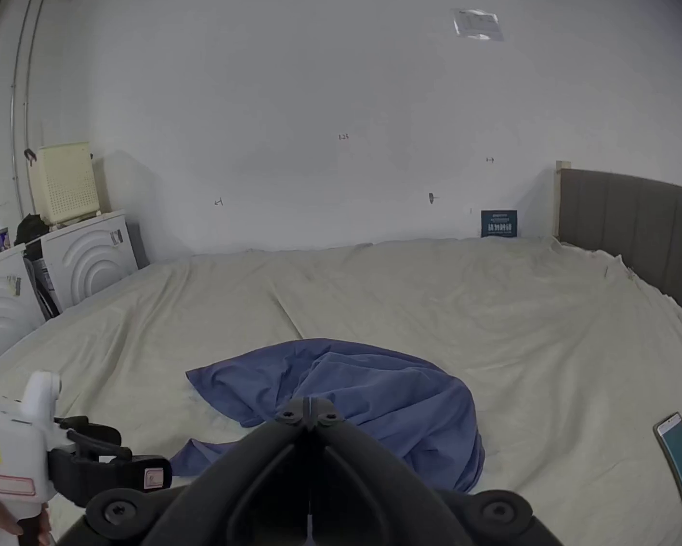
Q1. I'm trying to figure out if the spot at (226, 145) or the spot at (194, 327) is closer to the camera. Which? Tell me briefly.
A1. The spot at (194, 327), by the look of it.

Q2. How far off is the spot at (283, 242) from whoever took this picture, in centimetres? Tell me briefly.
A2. It's about 123.8 cm away.

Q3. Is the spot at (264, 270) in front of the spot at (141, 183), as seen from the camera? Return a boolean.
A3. true

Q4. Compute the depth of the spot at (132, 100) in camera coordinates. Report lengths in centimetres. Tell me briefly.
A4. 106.0 cm or so.

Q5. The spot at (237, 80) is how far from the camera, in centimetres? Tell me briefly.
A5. 100.0 cm from the camera.

